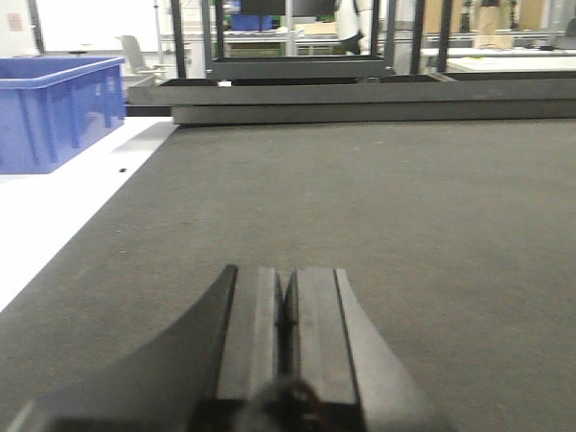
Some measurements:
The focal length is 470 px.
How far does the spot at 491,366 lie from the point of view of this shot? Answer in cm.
About 31.6 cm.
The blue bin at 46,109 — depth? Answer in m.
About 0.802 m.
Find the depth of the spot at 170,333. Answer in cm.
About 9.1 cm.
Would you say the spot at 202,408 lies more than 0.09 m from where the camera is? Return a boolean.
False
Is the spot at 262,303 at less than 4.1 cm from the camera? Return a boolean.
False
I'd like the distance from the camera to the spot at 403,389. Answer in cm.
About 7.9 cm.
